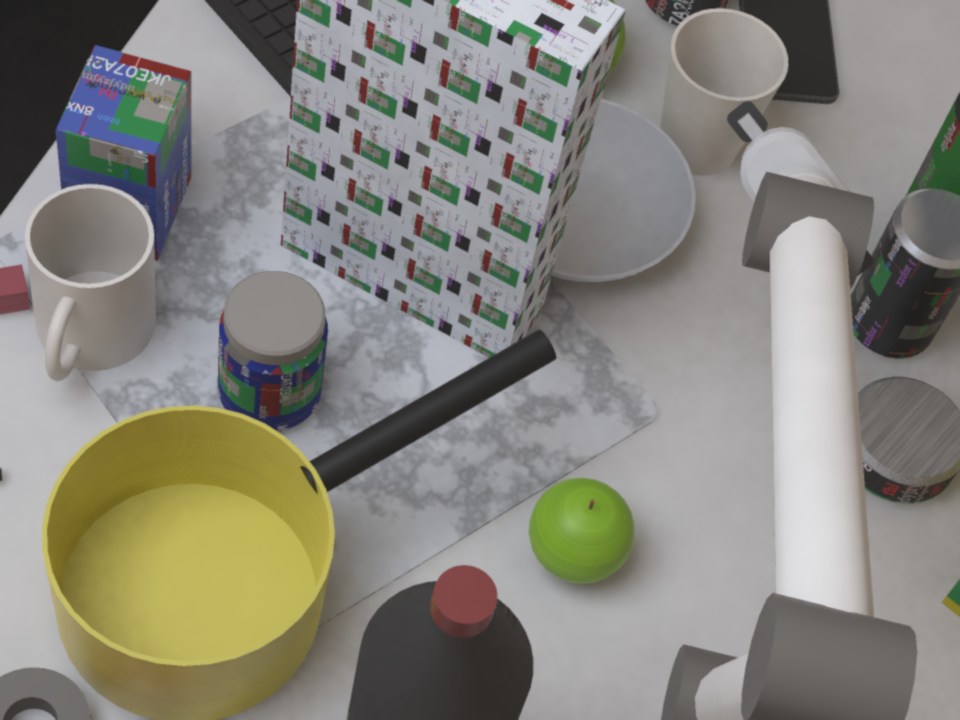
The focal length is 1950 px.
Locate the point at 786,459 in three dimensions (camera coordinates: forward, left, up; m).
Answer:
(0.901, -0.141, -0.046)

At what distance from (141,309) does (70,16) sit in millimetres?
1412

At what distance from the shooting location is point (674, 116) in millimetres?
1416

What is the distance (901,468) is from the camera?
4.281 feet

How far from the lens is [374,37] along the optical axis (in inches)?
45.27

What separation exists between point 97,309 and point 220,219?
0.166 metres

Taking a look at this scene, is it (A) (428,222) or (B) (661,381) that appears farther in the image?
(B) (661,381)

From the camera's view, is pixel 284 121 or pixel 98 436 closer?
pixel 98 436

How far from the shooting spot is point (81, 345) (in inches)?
50.25

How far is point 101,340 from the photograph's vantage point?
1.273 metres

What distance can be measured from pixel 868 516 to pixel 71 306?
547 mm

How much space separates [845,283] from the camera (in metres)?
1.017

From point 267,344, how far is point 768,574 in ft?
1.194

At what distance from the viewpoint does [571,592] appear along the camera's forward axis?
126.5 cm

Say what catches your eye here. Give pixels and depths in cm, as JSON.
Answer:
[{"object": "box", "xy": [130, 133], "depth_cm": 126.1}, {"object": "mug", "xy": [91, 252], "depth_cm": 132.0}]

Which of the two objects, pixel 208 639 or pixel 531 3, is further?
pixel 208 639

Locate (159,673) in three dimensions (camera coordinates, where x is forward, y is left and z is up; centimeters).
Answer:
(111.3, 18.3, -17.9)

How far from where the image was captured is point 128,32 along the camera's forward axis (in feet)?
8.464
